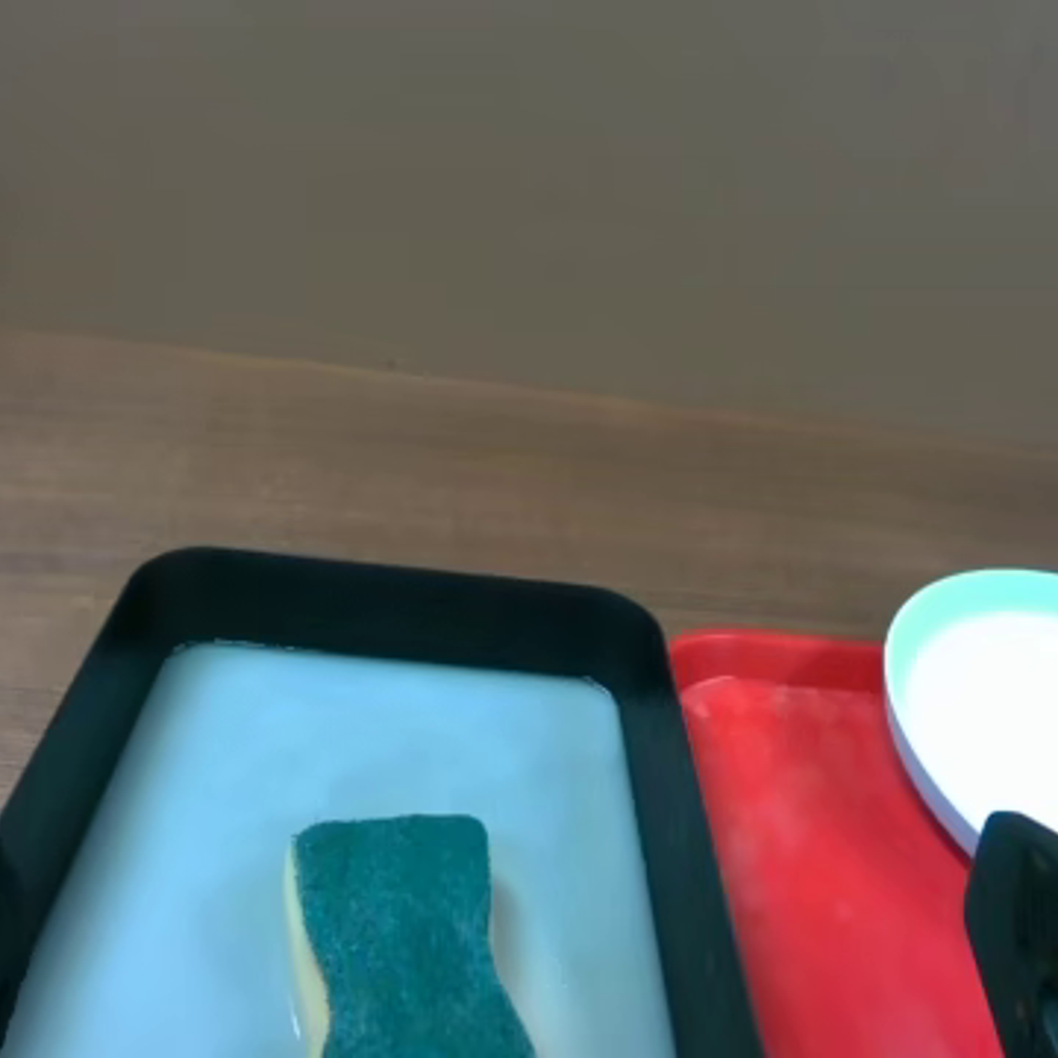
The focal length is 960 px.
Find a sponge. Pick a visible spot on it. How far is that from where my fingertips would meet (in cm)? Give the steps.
Where the fingertips would meet: at (486, 869), depth ≈ 9.5 cm
Sponge: at (386, 877), depth ≈ 24.8 cm
Ahead = object depth - fingertip depth = 24.8 - 9.5 = 15.3 cm
Right of the fingertips ≈ -2.8 cm
Down from the fingertips ≈ 5.6 cm
Distance = sqrt(ahead^2 + right^2 + down^2) = sqrt(15.3^2 + (-2.8)^2 + 5.6^2) = 16.5 cm
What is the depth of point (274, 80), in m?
0.51
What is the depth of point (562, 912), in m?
0.28
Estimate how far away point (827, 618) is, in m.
0.43
